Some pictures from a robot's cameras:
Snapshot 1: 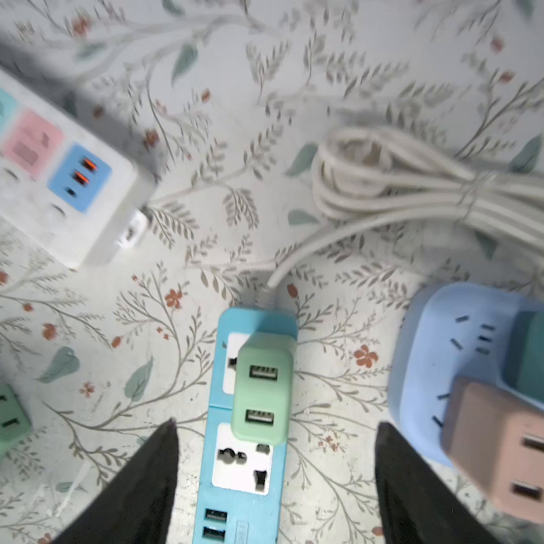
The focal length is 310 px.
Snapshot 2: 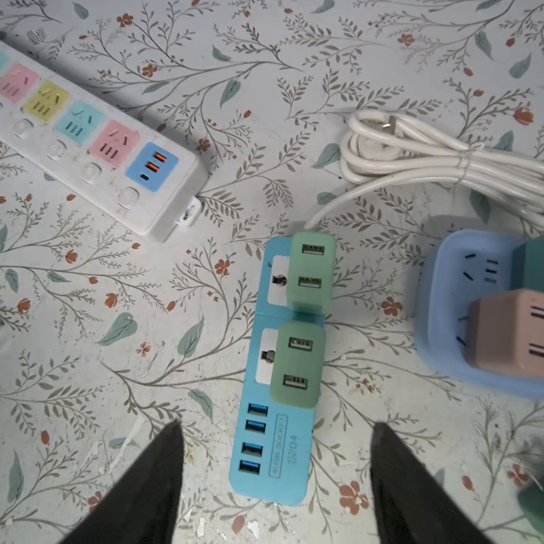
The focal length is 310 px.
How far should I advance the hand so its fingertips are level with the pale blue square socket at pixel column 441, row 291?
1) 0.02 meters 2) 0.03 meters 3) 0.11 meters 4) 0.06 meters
3)
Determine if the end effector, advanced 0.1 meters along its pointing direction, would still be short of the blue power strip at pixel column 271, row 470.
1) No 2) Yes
1)
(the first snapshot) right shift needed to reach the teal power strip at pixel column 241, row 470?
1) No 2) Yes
1)
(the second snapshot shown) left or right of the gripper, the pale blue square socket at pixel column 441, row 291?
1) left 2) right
2)
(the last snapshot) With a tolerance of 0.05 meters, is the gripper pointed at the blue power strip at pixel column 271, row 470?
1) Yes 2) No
2)
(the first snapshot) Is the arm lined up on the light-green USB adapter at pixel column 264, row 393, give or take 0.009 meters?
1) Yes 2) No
2)
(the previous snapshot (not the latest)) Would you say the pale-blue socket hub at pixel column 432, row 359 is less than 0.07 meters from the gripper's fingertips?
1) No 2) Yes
1)
